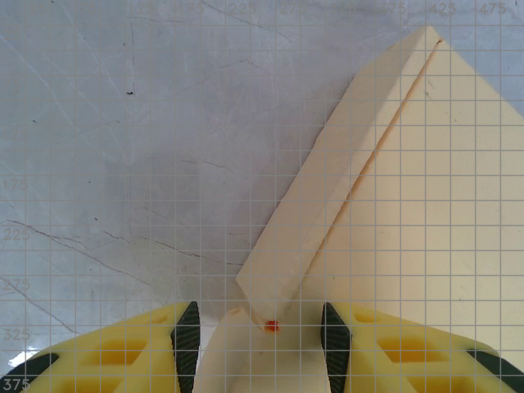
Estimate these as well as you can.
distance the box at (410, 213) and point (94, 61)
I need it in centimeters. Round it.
12 centimeters
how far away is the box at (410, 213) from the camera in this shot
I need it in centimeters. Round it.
11 centimeters
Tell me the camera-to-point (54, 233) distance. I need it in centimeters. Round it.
11 centimeters
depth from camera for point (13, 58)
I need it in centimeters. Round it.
10 centimeters
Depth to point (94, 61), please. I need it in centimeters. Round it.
11 centimeters
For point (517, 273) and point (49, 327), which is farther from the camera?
point (517, 273)
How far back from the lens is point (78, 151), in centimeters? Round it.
11 centimeters
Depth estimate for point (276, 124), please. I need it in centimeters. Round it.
13 centimeters
